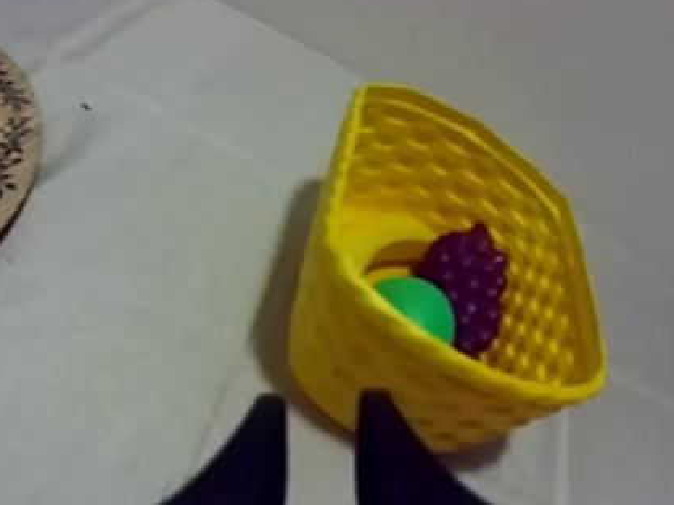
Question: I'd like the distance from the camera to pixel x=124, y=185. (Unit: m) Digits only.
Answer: 0.379

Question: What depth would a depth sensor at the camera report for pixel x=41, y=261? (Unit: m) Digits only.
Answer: 0.316

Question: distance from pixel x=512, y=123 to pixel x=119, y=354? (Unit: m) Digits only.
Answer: 0.476

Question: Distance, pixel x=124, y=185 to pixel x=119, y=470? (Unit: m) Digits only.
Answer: 0.186

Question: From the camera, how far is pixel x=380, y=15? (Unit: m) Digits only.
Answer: 0.589

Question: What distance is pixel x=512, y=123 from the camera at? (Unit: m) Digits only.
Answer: 0.628

